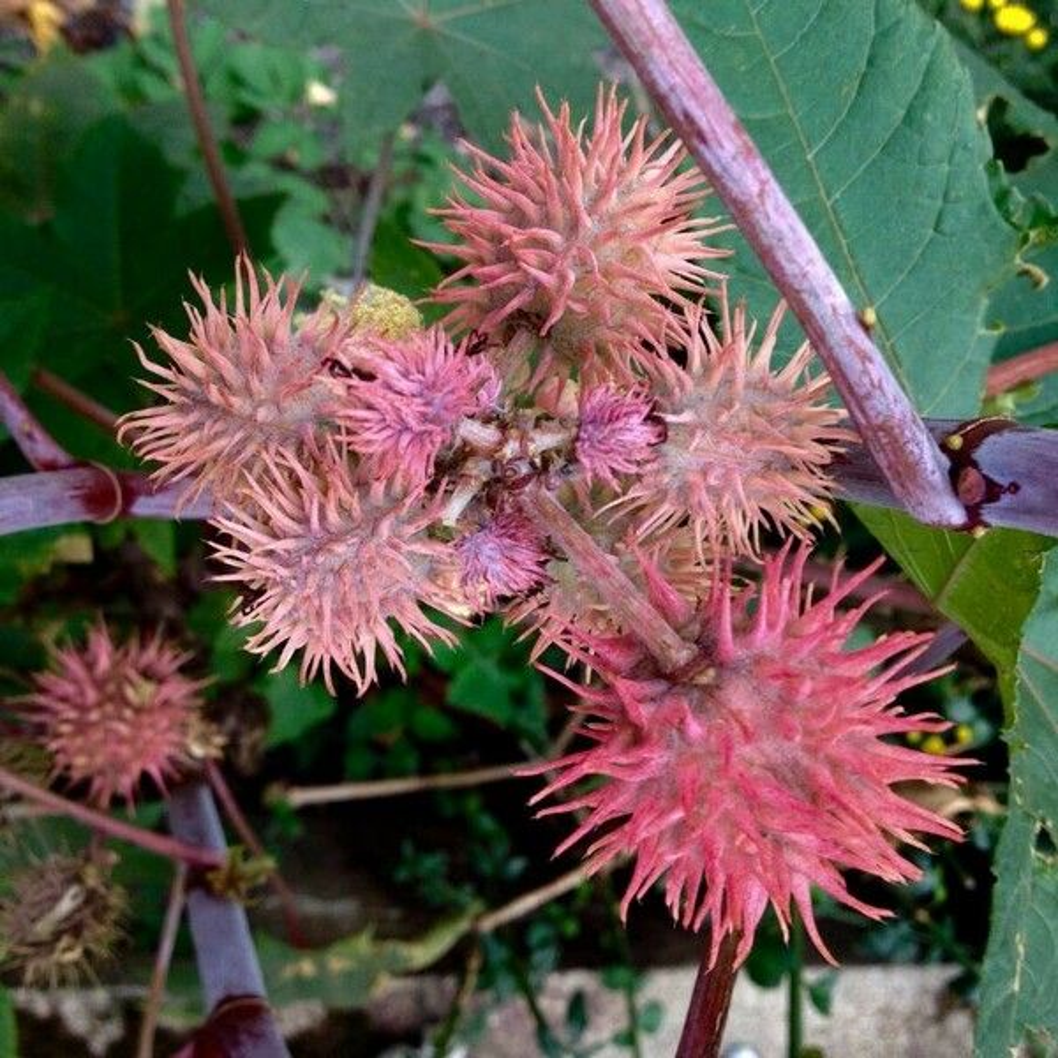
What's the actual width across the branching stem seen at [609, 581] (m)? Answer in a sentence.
The branching stem seen at [609, 581] has a width of 0.003 m.
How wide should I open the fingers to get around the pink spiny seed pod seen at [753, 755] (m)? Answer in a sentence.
The width of the pink spiny seed pod seen at [753, 755] is 0.035 m.
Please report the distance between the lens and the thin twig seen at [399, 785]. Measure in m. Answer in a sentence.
Measured from the camera, the thin twig seen at [399, 785] is 0.291 m away.
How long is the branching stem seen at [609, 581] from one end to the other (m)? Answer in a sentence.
The object referred to as the branching stem seen at [609, 581] is roughly 0.020 m long.
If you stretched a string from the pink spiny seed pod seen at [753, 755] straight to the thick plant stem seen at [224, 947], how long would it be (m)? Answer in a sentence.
The pink spiny seed pod seen at [753, 755] and the thick plant stem seen at [224, 947] are 0.096 m apart.
